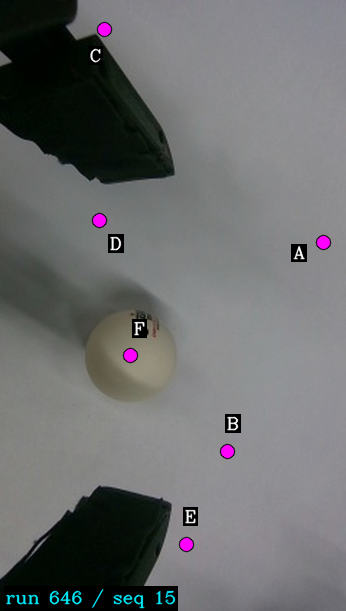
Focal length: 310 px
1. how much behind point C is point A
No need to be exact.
approximately 5 centimetres
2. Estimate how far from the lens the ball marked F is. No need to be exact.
approximately 12 centimetres
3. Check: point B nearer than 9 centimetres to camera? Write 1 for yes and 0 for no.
0
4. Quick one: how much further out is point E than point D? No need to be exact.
approximately 3 centimetres
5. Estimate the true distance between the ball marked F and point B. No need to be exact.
approximately 10 centimetres
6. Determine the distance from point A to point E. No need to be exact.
approximately 19 centimetres
